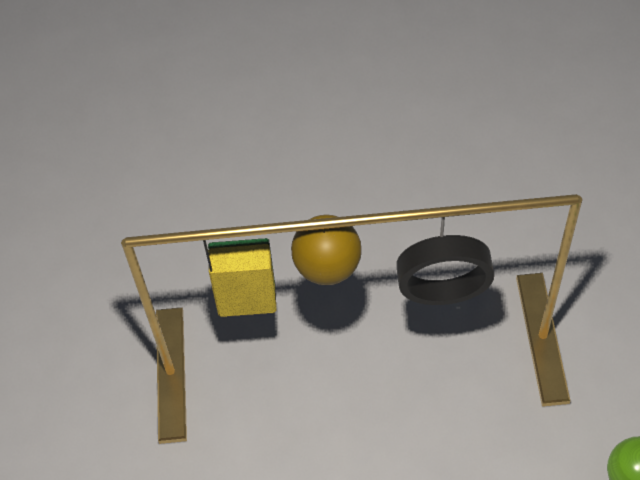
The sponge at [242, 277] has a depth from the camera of 114.8 cm.
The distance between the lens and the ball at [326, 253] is 109.2 cm.
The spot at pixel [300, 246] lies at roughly 110.3 cm from the camera.
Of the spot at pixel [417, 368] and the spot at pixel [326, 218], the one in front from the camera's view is the spot at pixel [326, 218].
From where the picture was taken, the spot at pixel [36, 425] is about 129.5 cm away.
